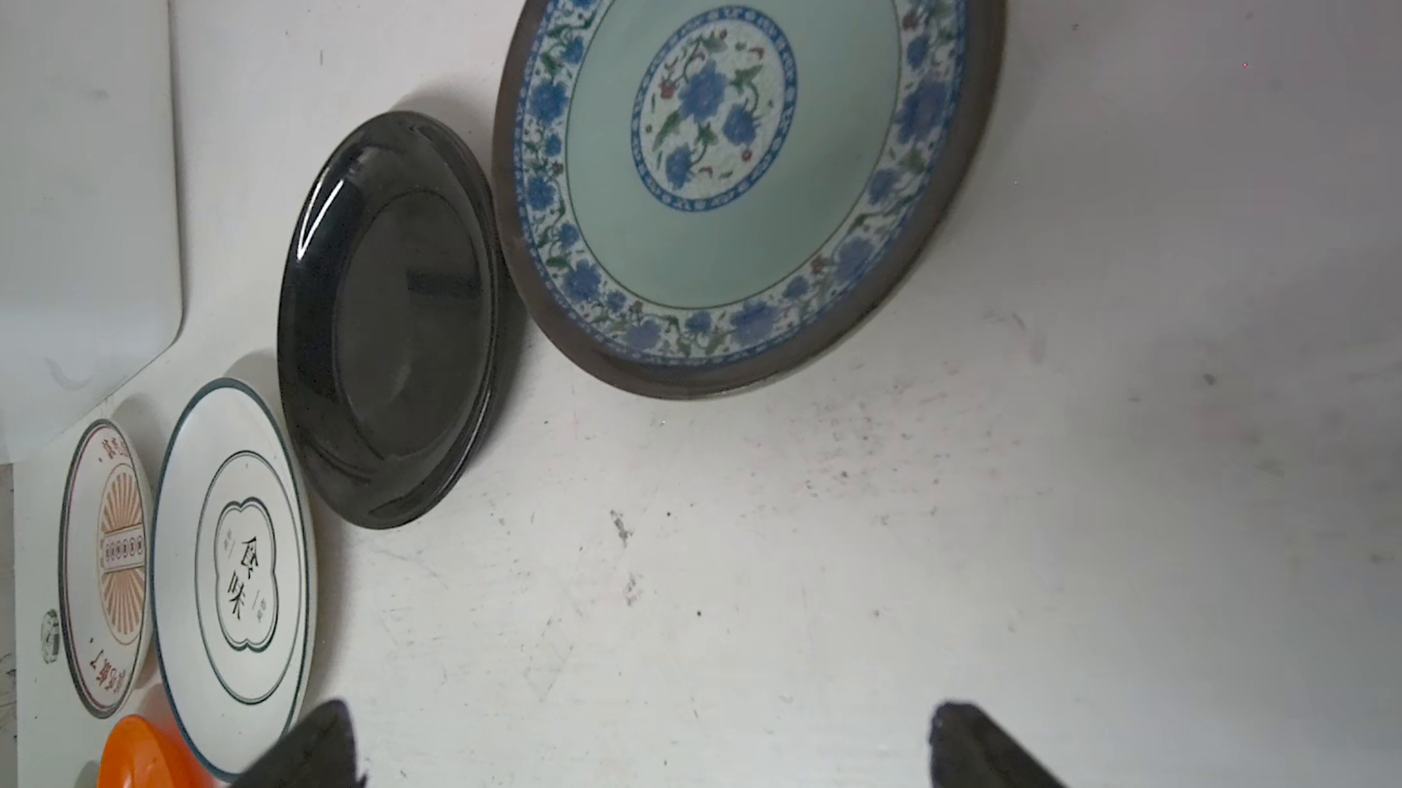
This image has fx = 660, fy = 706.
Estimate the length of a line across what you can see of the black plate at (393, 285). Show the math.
Real size: about 14.7 cm
Edges: (374, 527), (407, 112)
Size in the image = sqrt((407 - 374)^2 + (527 - 112)^2) = 416 px
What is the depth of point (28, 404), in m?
0.428
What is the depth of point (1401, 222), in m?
0.109
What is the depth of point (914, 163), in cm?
15.0
